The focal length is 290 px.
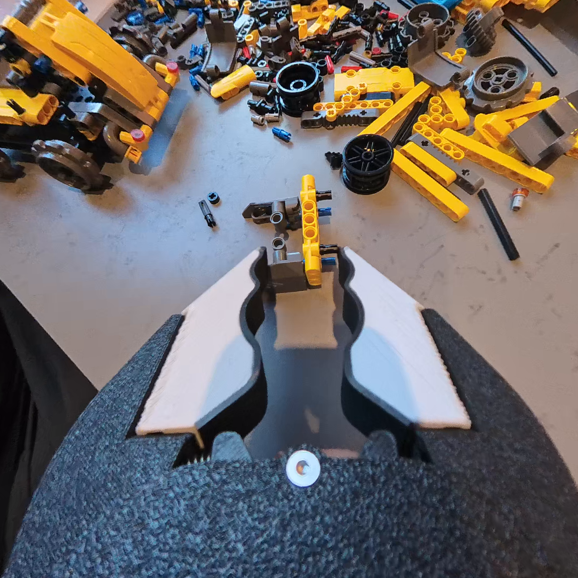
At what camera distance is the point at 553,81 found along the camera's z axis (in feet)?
0.612

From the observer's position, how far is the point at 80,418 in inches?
2.65

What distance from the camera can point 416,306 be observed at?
9.5 centimetres

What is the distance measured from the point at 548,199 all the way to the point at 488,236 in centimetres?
4.4

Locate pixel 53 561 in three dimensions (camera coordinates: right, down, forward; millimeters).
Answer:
(-35, 41, 47)

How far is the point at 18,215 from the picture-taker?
9.02 inches

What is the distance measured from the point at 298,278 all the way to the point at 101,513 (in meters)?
0.113

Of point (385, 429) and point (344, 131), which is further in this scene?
point (344, 131)

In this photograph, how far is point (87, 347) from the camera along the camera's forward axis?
18.4 centimetres

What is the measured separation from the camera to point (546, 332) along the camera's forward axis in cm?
14.0

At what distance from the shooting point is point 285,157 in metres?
0.206

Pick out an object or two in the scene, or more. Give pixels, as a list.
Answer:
- small grey-and-yellow subassembly [303, 234]

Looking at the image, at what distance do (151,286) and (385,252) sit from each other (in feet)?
0.481

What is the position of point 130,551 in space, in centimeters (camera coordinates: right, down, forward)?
(-2.2, 3.8, 4.5)

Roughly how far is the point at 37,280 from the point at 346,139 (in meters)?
0.230

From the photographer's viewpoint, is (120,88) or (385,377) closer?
(385,377)

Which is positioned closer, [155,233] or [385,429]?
[385,429]

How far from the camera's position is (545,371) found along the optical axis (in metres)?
0.135
